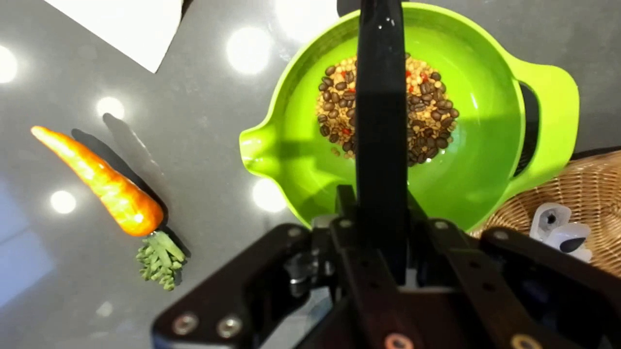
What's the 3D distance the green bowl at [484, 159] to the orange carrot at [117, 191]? They're about 332 mm apart.
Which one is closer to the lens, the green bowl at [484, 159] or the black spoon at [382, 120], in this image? The black spoon is closest.
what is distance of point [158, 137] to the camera It's roughly 369 mm from the lens.
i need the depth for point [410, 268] 144 mm from the camera.
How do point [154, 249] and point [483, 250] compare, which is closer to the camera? Looks like point [483, 250].
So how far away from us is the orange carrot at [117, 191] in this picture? It's about 341 mm away.
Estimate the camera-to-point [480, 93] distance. Close to 284 mm.
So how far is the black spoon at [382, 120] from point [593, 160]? That's roughly 296 mm.
